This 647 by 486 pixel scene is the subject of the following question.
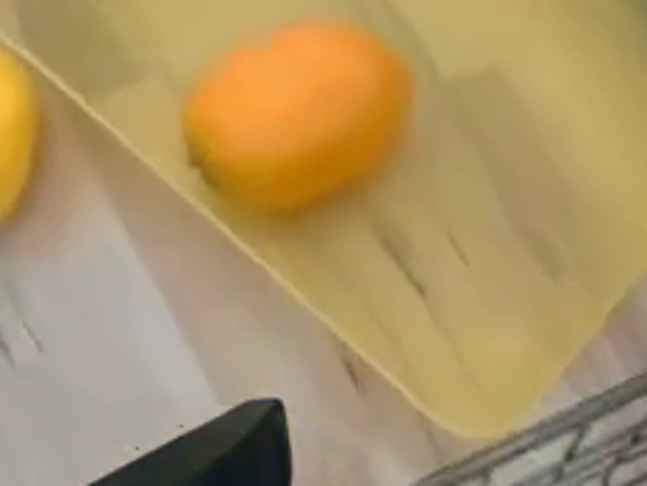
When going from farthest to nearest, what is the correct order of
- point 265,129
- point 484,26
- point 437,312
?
point 484,26 → point 437,312 → point 265,129

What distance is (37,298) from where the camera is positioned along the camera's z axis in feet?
1.132

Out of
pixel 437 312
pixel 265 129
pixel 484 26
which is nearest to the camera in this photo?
pixel 265 129

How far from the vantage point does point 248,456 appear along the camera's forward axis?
3.68 inches

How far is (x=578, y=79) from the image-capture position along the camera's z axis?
0.353 m

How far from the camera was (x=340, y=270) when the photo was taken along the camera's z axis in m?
0.337

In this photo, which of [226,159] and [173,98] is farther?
[173,98]

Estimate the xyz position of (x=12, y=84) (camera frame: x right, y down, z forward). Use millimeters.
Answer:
(-102, -53, 333)

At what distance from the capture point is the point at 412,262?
1.101 feet

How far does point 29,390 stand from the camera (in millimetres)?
334

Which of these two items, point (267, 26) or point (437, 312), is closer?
point (437, 312)

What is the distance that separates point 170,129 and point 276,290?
0.248 ft

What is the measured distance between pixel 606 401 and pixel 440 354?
0.132 metres

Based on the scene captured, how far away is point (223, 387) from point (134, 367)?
3.2 cm

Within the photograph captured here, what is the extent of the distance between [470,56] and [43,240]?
0.175 m

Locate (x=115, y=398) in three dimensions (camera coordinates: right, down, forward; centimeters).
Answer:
(-7.0, 5.5, 33.1)

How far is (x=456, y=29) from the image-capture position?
1.196ft

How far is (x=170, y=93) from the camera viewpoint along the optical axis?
0.366 metres

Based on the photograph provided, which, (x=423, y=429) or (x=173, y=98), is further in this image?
(x=173, y=98)

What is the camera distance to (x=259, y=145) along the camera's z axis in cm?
30.3

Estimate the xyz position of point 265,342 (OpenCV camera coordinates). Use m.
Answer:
(-0.019, 0.036, 0.332)

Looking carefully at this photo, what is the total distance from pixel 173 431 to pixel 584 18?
22.6cm

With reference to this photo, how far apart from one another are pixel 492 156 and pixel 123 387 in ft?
0.520
